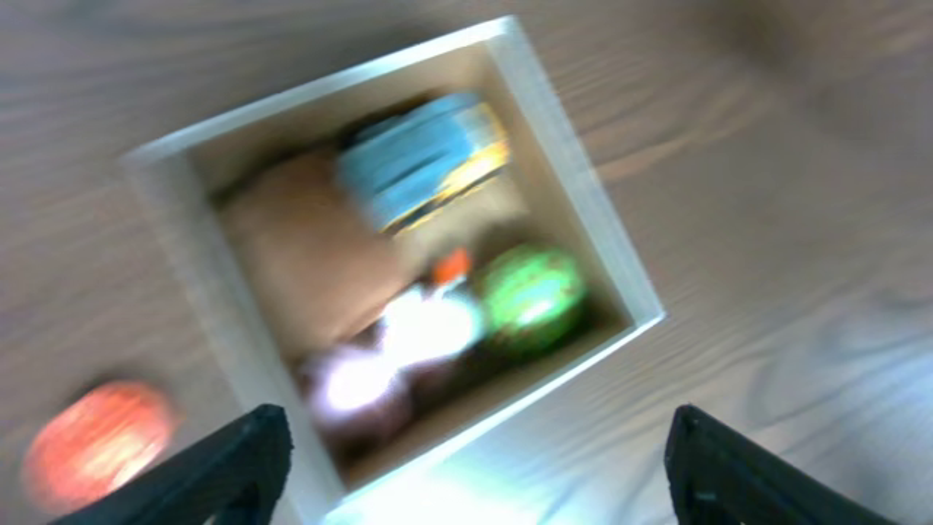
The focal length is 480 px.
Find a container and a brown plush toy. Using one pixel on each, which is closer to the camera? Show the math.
Container: at (545, 201), depth: about 28.5 cm
Brown plush toy: at (322, 264), depth: about 24.3 cm
Compare the depths: 24.3 < 28.5
Closer: brown plush toy
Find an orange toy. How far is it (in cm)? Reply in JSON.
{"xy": [105, 438], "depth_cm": 25.6}
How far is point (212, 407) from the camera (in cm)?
29.3
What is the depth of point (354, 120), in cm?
27.2
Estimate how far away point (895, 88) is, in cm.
45.4
